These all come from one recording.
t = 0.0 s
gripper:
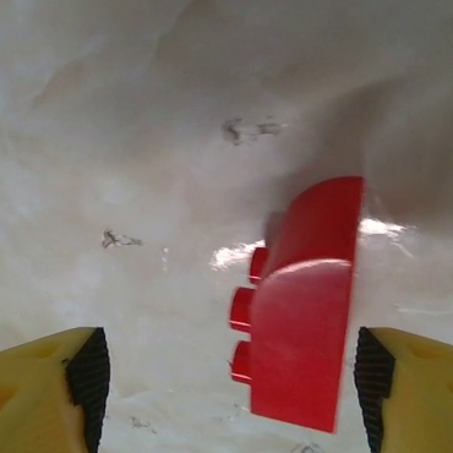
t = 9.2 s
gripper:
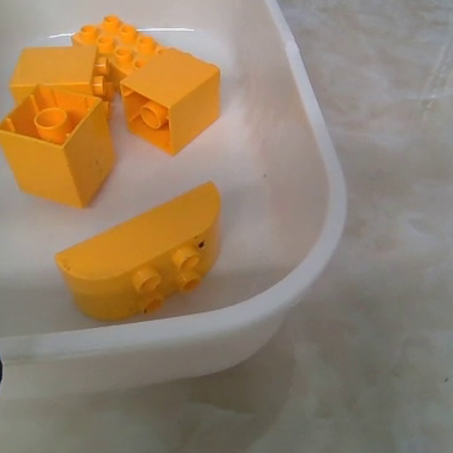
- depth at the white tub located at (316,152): 159 mm
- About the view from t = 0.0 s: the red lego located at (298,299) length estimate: 51 mm
